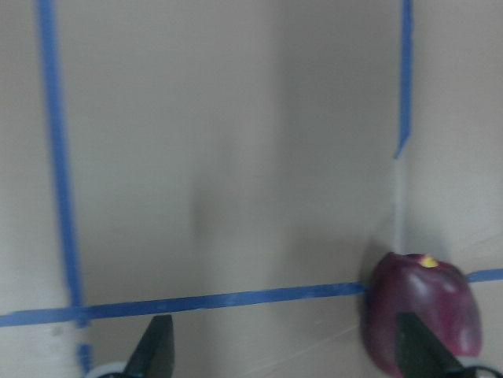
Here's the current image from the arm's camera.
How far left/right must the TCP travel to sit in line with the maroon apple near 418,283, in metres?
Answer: 0.101 metres right, approximately.
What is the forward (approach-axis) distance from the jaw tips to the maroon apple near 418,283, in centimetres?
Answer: Still 9.2 centimetres.
